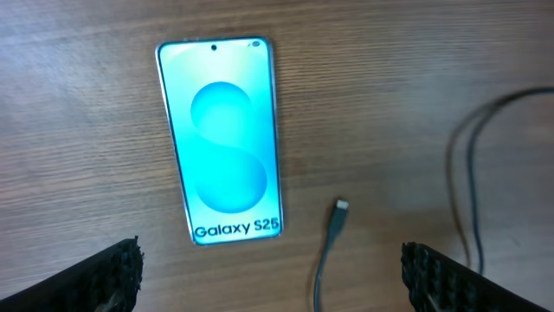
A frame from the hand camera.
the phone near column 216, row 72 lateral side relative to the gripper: Left.
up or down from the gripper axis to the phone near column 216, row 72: Up.
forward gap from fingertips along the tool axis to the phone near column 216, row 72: 11.1 centimetres.
